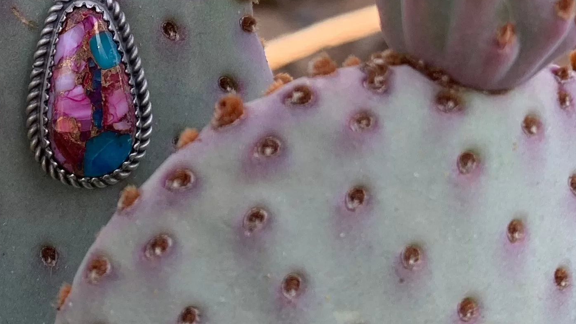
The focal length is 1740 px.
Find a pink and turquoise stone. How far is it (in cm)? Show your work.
Position in the image: (90, 97)
Edges: (83, 8), (93, 179)
Size in pixels = √((93 - 83)² + (179 - 8)²) = 171 px
Real size ≈ 2.1 cm
Distance = focal length · real size / size in pixels = 1740 · 2.1 / 171 = 21.4 cm
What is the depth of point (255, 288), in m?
0.182
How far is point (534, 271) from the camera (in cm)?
18.8
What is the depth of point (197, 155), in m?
0.182
